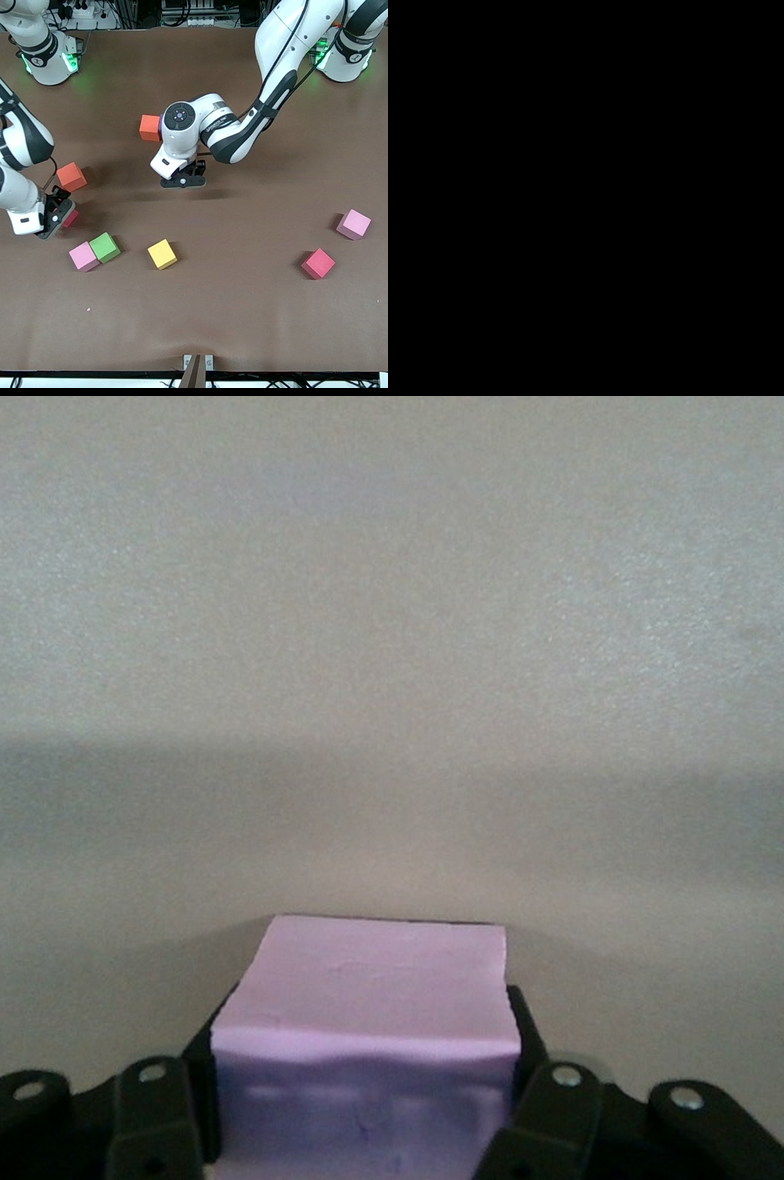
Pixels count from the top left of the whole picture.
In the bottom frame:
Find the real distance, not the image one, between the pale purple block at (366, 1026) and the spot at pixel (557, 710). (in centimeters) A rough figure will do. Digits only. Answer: 9
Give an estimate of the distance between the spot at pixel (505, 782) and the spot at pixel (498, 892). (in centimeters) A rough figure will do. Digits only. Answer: 3
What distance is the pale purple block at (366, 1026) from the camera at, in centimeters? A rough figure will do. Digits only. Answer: 12
